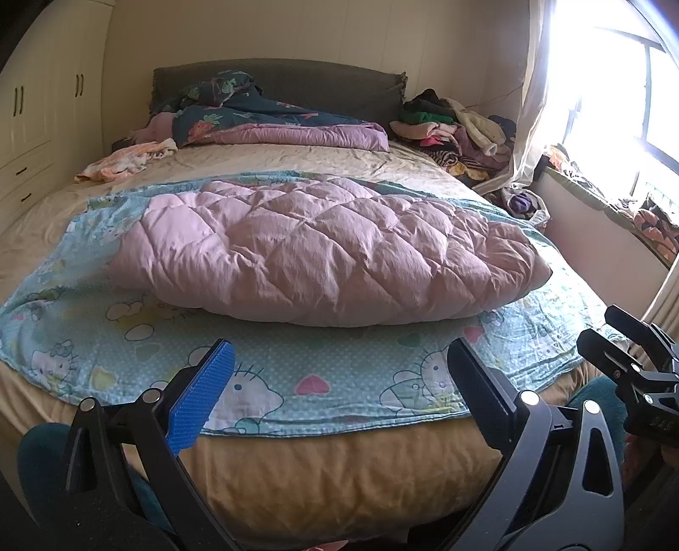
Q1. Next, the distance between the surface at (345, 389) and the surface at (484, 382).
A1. ~185 mm.

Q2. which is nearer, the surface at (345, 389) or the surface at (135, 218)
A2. The surface at (345, 389).

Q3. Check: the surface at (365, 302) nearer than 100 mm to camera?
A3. No.

